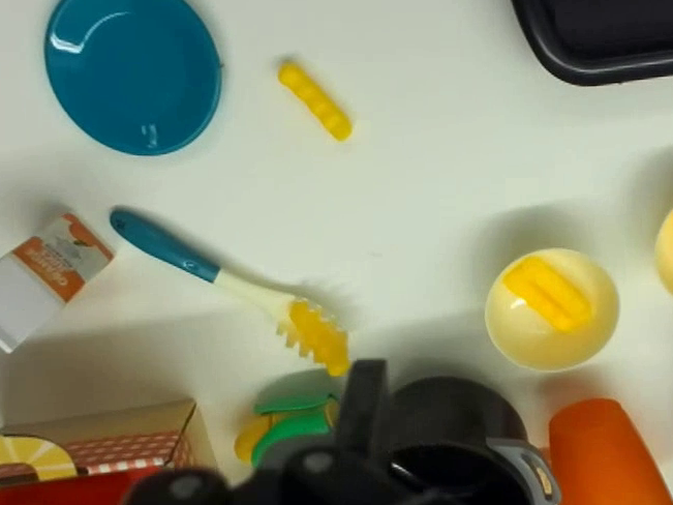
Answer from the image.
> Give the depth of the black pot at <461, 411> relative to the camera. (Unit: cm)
45.8 cm.
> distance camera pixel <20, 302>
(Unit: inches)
16.8 in.
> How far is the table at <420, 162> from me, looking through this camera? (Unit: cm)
46.0 cm.
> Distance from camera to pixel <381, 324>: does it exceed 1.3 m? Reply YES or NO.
NO.
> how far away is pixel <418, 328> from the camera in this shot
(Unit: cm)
50.1 cm.
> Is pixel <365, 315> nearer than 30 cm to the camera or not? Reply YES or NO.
NO.
